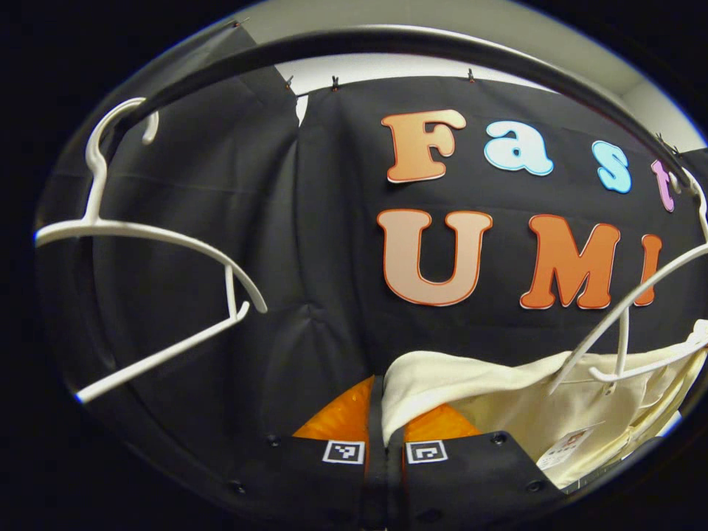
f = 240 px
In the real scene, the spot at pixel (257, 273) and the spot at pixel (536, 184) are separated by 0.915 meters, point to point.
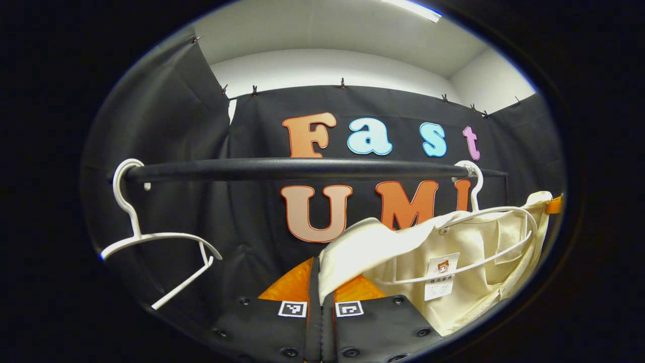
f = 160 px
In the real scene, the black rail at pixel (302, 169) and the spot at pixel (303, 290) are separated by 0.105 meters, point to point.
